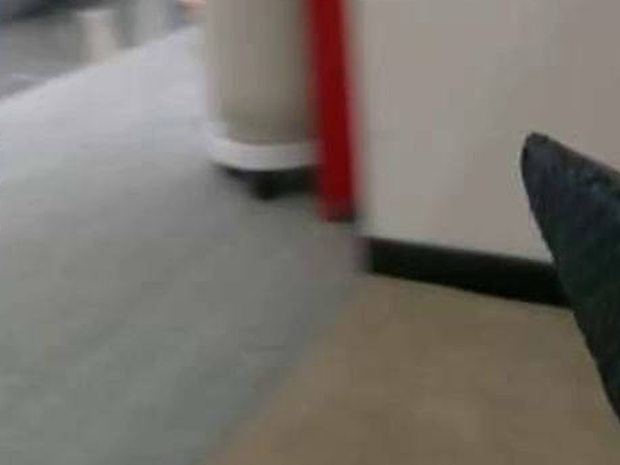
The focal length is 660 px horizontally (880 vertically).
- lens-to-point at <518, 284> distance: 109.7 centimeters
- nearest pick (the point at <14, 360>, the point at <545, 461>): the point at <545, 461>
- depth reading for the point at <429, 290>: 121.5 centimeters
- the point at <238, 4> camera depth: 142.7 centimeters
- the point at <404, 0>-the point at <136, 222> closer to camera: the point at <404, 0>
